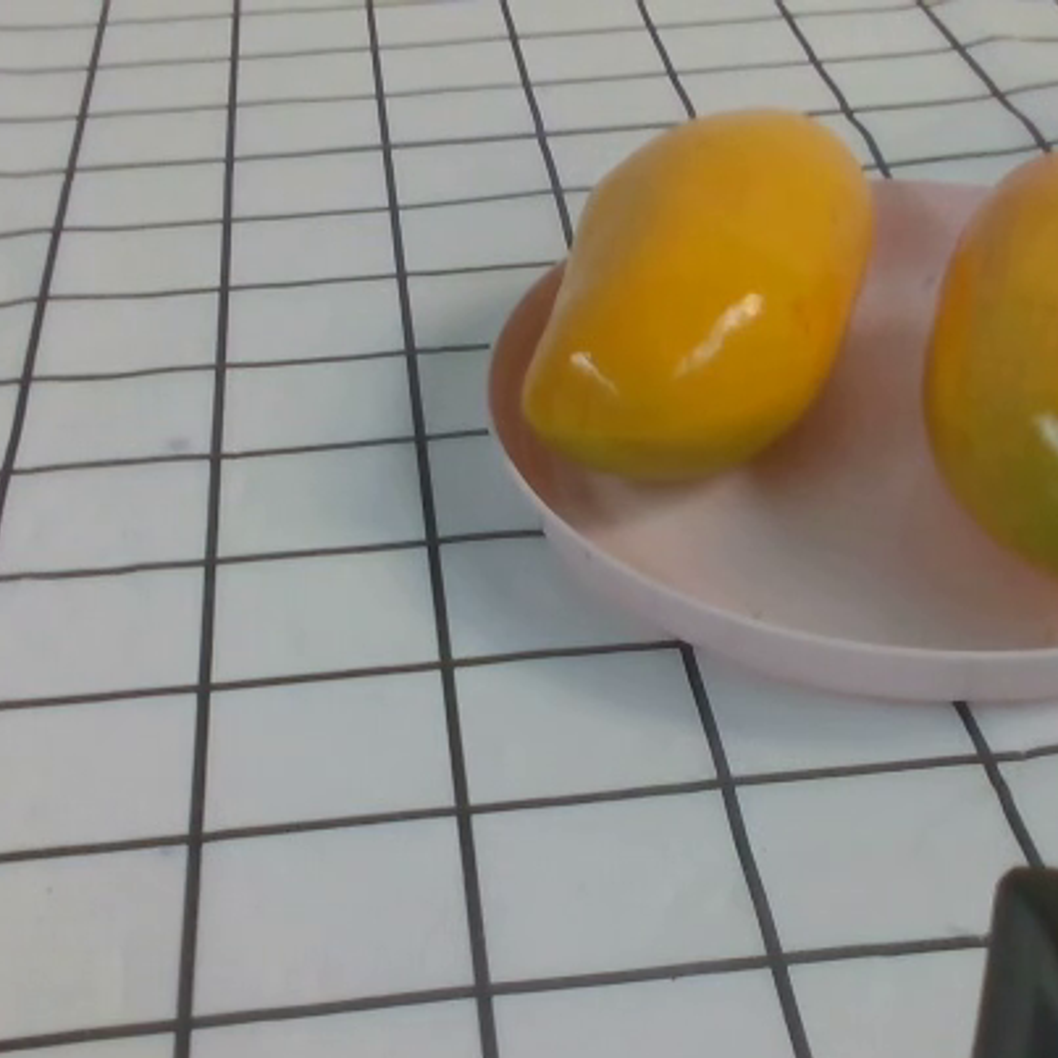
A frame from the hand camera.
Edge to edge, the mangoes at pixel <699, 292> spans 6 cm.
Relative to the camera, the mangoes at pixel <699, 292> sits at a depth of 32 cm.
